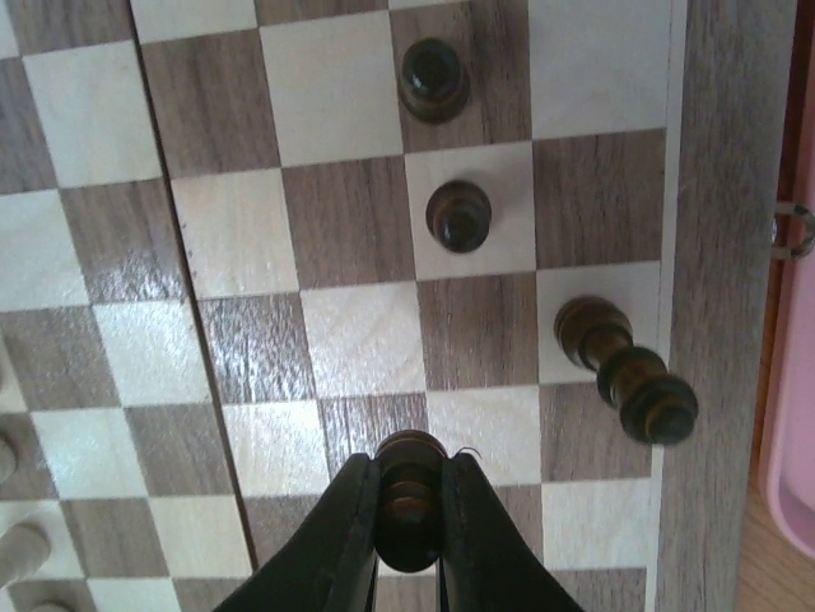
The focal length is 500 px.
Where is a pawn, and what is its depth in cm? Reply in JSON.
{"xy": [23, 547], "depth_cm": 15.5}
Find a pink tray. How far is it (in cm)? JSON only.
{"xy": [787, 445], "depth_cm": 15.2}
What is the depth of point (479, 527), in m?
0.065
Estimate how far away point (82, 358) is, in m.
0.139
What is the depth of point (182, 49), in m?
0.113
